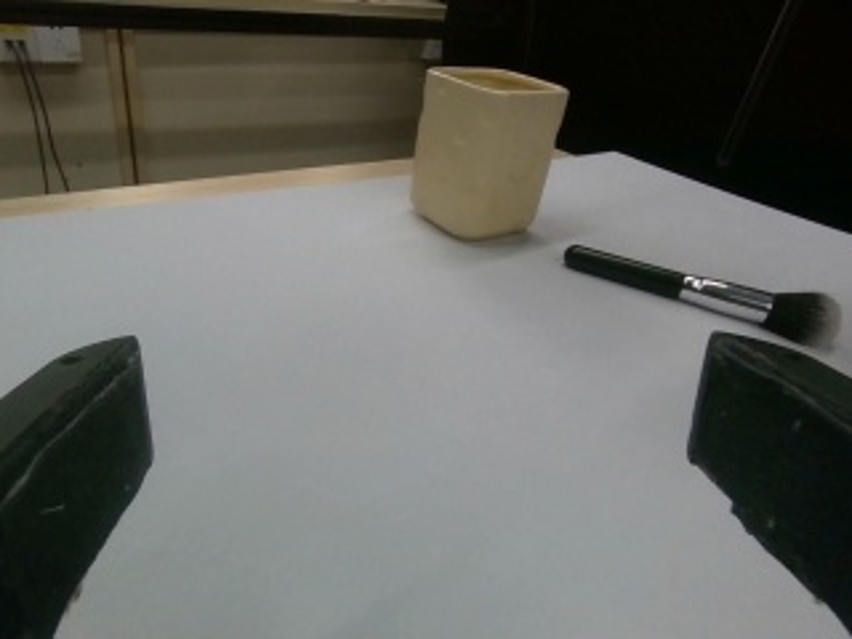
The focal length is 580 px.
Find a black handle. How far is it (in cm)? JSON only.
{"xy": [619, 270], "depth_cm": 39.2}
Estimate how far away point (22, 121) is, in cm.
127.4
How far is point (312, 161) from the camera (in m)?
1.760
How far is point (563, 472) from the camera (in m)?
0.240
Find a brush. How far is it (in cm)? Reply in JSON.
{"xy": [800, 315], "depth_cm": 34.4}
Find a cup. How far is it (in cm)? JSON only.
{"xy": [493, 113], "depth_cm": 37.6}
